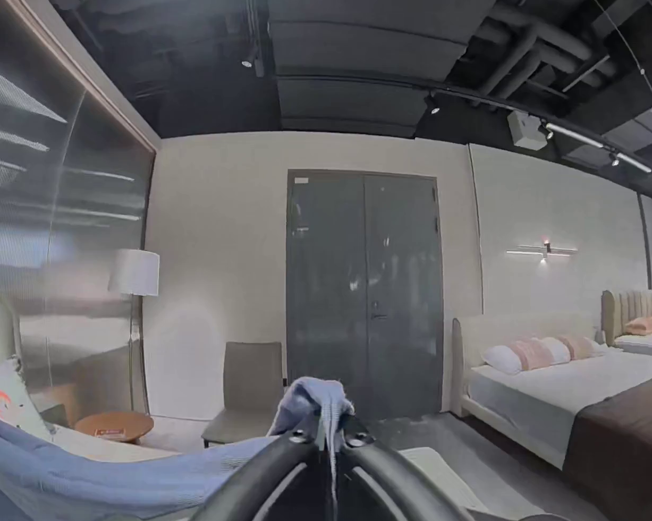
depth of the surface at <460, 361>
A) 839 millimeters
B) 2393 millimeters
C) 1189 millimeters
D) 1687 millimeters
B
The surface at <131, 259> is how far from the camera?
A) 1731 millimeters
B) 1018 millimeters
A
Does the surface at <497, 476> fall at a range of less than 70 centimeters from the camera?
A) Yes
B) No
B
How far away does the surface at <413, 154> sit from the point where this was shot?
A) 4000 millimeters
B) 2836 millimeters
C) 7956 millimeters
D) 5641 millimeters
B
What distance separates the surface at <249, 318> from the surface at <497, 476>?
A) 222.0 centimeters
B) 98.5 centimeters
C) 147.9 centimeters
A
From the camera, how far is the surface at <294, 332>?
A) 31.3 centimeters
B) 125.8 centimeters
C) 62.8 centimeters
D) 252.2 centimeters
D
